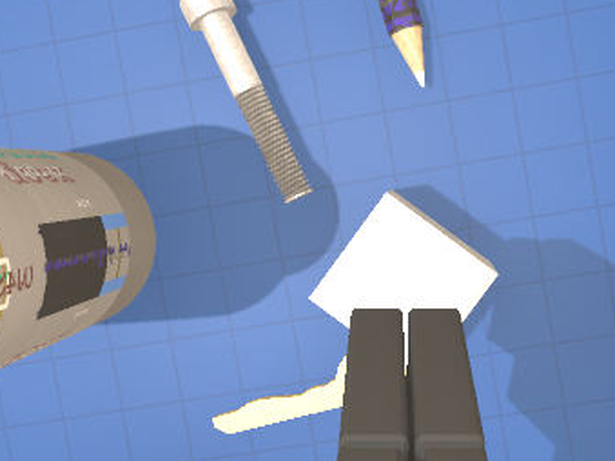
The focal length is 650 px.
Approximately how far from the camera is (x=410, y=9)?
15.4 centimetres

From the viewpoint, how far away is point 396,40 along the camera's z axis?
15.7 cm

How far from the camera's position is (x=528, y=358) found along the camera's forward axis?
164mm

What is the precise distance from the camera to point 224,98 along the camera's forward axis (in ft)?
0.566

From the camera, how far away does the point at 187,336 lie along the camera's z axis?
180mm

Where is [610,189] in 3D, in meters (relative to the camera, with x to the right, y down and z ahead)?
(0.076, -0.010, 0.156)

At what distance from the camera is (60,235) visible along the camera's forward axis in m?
0.137

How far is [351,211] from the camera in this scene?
0.169 meters

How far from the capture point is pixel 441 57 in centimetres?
16.1

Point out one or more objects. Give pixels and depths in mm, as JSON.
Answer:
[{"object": "block", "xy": [403, 267], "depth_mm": 145}, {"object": "bolt", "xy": [245, 86], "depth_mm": 161}]
